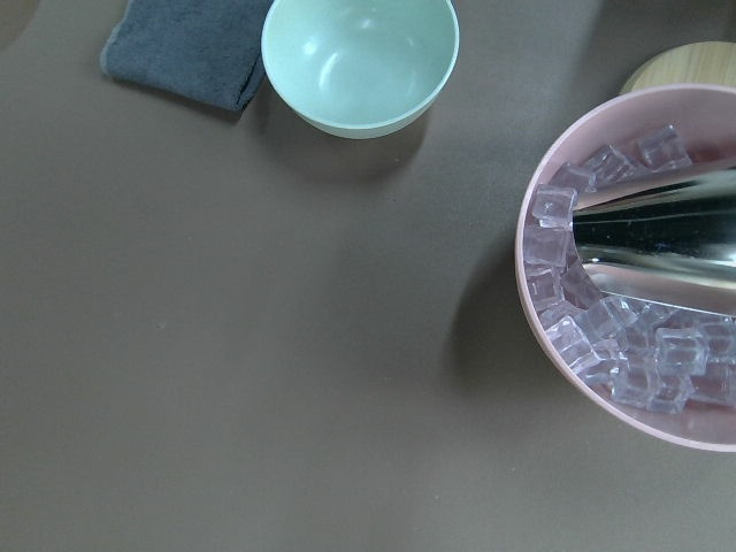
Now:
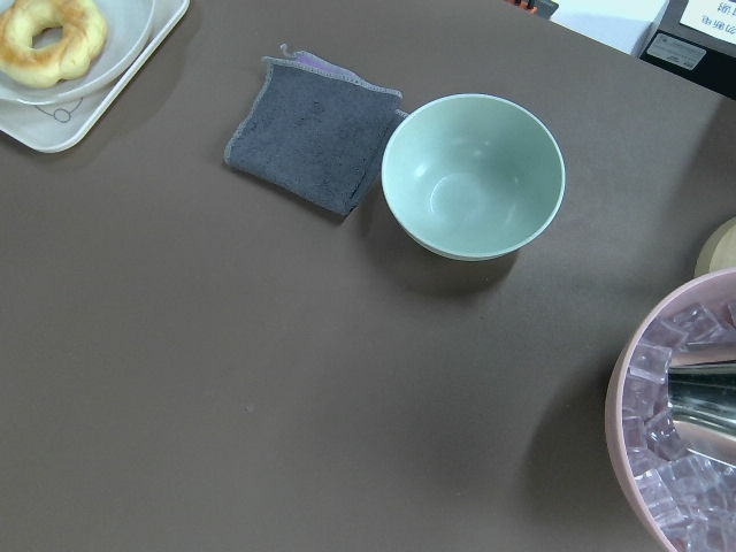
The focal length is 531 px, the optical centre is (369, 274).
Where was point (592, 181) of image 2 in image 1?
[499, 41]
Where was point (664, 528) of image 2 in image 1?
[581, 374]
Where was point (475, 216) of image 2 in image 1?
[376, 93]
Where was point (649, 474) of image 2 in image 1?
[564, 323]
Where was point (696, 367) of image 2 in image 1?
[602, 206]
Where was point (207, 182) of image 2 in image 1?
[88, 97]
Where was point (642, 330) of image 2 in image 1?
[539, 175]
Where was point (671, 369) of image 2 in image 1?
[575, 212]
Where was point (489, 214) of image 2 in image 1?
[391, 89]
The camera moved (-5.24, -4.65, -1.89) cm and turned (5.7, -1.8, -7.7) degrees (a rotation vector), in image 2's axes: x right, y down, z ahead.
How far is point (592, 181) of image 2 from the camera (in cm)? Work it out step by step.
Match in image 1: (499, 41)
Lens distortion: small
Corrected for the turn = (499, 41) rotated by (-5.7, 1.8, 7.7) degrees = (538, 119)
Shift in y = 119 - 181 = -62 px
Pixels from centre = 119 - 274 = -155 px
Depth = (focal length * move down - pixels from centre * move ahead) / shift = (531 * (-4.65) - (-155) * (-1.89)) / (-62) = (-2469.15 - 292.95) / (-62) = -2762.1 / (-62) = 44.5 cm
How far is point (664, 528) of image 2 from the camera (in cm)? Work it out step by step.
Match in image 1: (581, 374)
Lens distortion: small
Corrected for the turn = (581, 374) rotated by (-5.7, 1.8, 7.7) degrees = (587, 462)
Shift in x = 587 - 664 = -77 px
Pixels from centre = 587 - 369 = 218 px
Depth = (focal length * move right - pixels from centre * move ahead) / shift = (531 * (-5.24) - 218 * (-1.89)) / (-77) = (-2782.44 - (-412.02)) / (-77) = -2370.42 / (-77) = 30.8 cm
